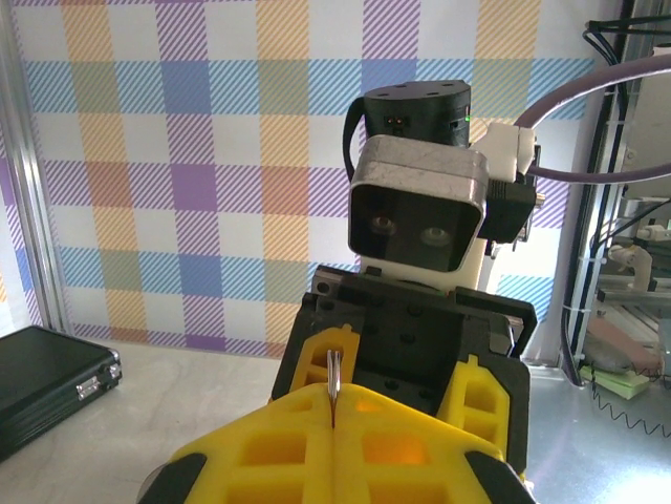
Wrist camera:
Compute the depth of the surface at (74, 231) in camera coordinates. About 83.8 centimeters.
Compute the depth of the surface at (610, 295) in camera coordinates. About 103.6 centimeters.
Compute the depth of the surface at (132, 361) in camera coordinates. About 73.1 centimeters.
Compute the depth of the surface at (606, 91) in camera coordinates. About 60.6 centimeters.
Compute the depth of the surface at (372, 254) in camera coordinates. About 16.3 centimeters.
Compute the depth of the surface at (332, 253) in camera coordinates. About 76.9 centimeters.
